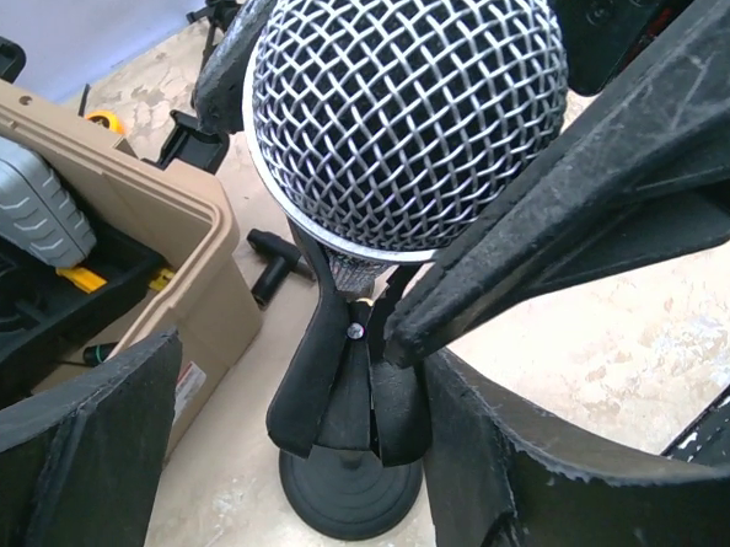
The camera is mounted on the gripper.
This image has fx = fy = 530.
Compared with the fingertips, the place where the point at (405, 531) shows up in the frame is lower.
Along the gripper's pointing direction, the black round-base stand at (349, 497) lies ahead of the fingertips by 0.044 m.
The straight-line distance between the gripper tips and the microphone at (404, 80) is 0.092 m.
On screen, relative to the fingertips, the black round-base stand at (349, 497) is lower.
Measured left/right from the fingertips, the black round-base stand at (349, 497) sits 0.027 m to the right.
